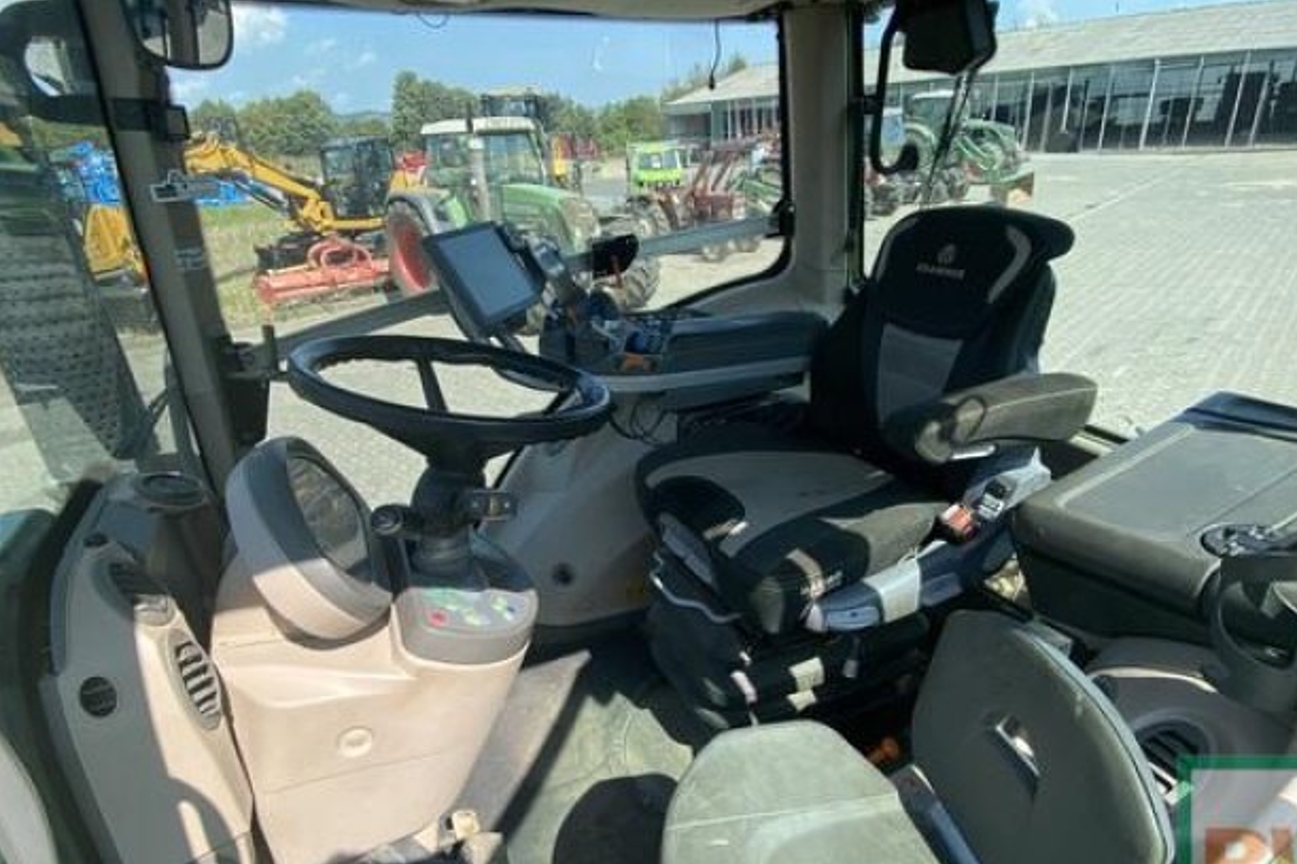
Measured from the camera, the seat backrest located at (1041, 788) is 3.2 ft away.
Measured from the camera, the monitor on mount is 5.8 ft away.
Measured from the camera, the surface at (400, 128) is 5.9 ft away.
Measured from the camera, the surface at (926, 251) is 6.2 ft away.
Measured from the camera, the surface at (975, 546) is 5.8 ft away.
Measured from the camera, the surface at (1234, 145) is 4.7 ft away.
Straight-line distance, the seat backrest located at (1041, 788) to the monitor on mount located at (482, 279): 4.2 ft.
